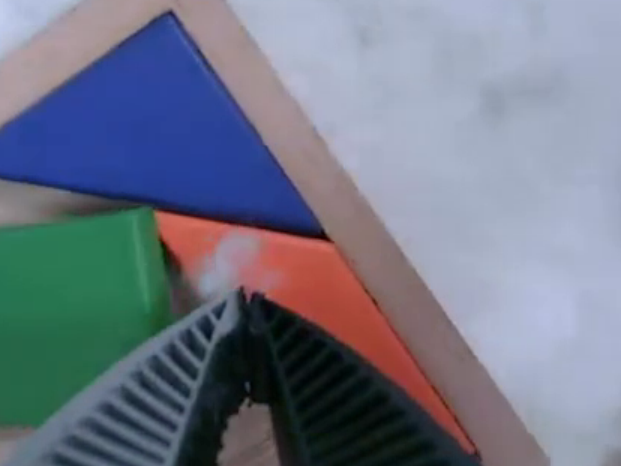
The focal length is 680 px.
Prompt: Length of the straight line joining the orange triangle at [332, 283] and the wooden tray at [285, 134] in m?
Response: Close to 0.028 meters.

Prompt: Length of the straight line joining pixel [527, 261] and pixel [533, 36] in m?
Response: Close to 0.044 meters.

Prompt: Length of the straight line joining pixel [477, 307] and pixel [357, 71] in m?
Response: Close to 0.051 meters.

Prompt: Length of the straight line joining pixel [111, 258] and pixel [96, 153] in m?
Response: Close to 0.019 meters.

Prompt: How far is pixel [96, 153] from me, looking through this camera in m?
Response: Around 0.118 meters.

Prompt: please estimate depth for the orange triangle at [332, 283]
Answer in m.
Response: About 0.123 meters from the camera.

